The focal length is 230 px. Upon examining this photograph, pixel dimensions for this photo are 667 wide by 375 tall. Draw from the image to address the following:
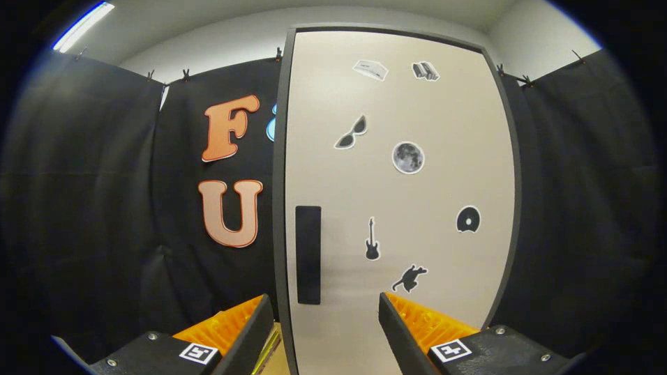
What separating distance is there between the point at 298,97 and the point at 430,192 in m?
0.236

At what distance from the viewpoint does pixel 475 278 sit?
0.281 metres

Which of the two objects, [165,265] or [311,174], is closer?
[311,174]

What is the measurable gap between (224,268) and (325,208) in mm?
944

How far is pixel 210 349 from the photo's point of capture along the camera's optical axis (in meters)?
0.059

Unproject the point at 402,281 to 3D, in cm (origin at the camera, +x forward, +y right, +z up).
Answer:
(28.4, 9.8, -14.8)

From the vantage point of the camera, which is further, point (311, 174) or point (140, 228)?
point (140, 228)

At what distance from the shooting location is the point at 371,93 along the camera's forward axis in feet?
0.979

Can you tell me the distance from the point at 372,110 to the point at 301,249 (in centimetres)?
23.4

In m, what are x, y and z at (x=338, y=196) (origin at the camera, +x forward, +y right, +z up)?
(0.291, 0.006, -0.013)

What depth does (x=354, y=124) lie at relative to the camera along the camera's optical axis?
296mm

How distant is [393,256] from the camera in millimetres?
286

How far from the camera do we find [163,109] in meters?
1.063

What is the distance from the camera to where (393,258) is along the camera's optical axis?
28.6 centimetres

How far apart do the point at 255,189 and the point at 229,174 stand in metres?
0.168

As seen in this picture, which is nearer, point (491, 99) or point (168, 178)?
point (491, 99)

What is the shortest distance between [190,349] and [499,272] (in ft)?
1.350

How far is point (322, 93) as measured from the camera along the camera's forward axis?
0.983ft

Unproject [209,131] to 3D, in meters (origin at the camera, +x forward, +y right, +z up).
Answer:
(1.023, -0.629, 0.343)

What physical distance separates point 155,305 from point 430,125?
1498 mm

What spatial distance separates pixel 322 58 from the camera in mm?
304
